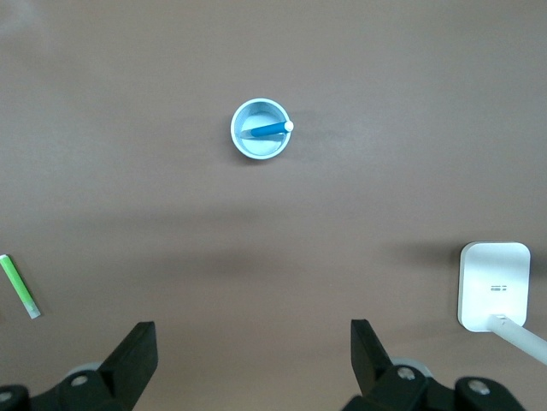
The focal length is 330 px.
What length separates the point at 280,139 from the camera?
1.886ft

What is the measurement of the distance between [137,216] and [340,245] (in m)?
0.379

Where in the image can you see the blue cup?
(248, 141)

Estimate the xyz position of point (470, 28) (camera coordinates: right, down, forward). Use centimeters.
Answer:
(33.4, -30.4, 56.0)

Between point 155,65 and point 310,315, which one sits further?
point 310,315

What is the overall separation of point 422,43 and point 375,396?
0.621 metres

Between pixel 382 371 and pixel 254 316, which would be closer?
pixel 382 371

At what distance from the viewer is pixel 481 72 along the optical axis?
0.570 meters

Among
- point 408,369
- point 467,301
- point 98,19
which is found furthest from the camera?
point 467,301

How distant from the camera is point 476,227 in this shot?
60.4cm

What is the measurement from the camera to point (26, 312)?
0.634 m

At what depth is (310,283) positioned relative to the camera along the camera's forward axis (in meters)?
0.621

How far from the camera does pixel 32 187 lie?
23.75 inches

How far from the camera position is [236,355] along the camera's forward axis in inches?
25.21

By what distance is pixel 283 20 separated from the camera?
1.846ft

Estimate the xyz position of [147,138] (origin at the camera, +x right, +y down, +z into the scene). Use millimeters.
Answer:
(-229, -123, 590)

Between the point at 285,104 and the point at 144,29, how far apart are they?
275mm

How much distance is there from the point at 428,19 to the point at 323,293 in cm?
51.6
